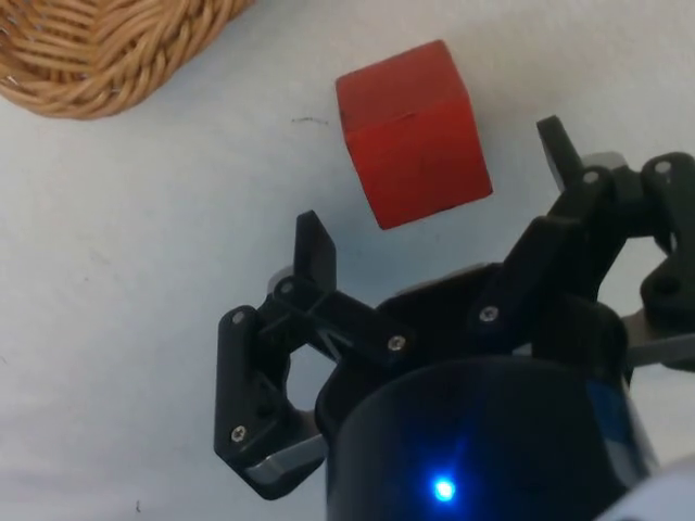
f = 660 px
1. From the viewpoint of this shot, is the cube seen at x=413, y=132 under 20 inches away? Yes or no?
Yes.
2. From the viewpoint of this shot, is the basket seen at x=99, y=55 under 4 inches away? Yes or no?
No.
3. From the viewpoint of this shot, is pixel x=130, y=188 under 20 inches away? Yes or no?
Yes.
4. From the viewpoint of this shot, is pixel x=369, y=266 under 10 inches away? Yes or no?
No.
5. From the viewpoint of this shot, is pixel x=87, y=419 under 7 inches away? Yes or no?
No.
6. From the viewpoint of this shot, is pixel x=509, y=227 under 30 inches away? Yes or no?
Yes.
